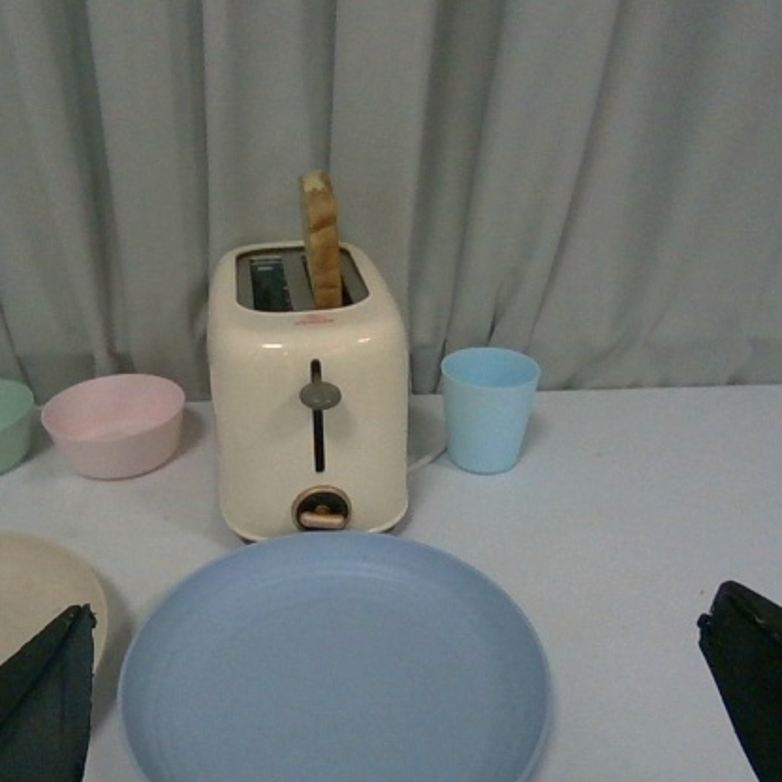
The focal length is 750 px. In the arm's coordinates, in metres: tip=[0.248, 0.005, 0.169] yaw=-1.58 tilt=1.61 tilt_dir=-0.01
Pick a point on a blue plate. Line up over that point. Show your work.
Blue plate: pixel (331, 696)
Where the gripper would land: below the picture
Offset right in the picture ≈ -0.004 m
Offset up in the picture ≈ 0.218 m
Picture right, in the arm's axes = (cos(yaw), sin(yaw)) = (cos(-1.58), sin(-1.58)) = (-0.009, -1.000)
Picture up, in the arm's axes = (-sin(yaw), cos(yaw)) = (1.000, -0.009)
Move = offset right · picture right + offset up · picture up = -0.004 · (-0.009, -1.000) + 0.218 · (1.000, -0.009) = (0.218, 0.002) m
Goal = tip + move = (0.248, 0.005) + (0.218, 0.002) = (0.466, 0.007) m
Length of the move = √(0.218² + 0.002²) = 0.218 m
Lined up to begin with (within 0.02 m)? 0.218 ≥ 0.02, so no
